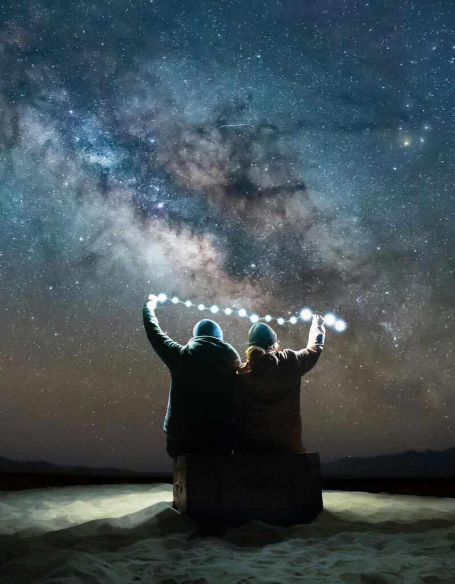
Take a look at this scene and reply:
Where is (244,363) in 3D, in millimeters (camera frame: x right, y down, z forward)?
(205, 844, 4938)

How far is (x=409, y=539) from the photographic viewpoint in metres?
3.73

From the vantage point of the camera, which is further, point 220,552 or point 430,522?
point 430,522

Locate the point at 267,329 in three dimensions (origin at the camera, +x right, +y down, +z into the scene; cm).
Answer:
(47, 45, 497)

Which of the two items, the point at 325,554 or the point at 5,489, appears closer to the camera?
the point at 325,554

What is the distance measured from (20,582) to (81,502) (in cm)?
377

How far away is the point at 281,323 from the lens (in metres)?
6.18

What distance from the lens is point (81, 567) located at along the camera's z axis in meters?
2.76

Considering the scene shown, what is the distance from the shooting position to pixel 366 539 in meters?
3.75

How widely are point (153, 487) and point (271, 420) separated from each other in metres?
5.01

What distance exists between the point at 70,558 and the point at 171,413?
5.99 ft

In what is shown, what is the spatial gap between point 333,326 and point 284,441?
5.90ft

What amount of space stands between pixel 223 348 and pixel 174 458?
1338mm

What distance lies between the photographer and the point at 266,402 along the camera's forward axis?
4609mm

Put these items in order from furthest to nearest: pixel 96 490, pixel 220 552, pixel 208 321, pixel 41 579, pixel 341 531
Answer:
1. pixel 96 490
2. pixel 208 321
3. pixel 341 531
4. pixel 220 552
5. pixel 41 579

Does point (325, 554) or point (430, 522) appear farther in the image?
point (430, 522)

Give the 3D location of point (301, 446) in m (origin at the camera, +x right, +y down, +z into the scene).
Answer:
(0.83, 1.72, 4.68)

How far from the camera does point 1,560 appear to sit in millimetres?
2947

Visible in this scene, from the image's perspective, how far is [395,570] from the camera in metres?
2.84

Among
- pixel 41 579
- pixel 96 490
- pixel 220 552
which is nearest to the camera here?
pixel 41 579

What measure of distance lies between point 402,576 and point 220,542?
1.50 m

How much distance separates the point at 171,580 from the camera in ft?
8.60

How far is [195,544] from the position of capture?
3488 mm
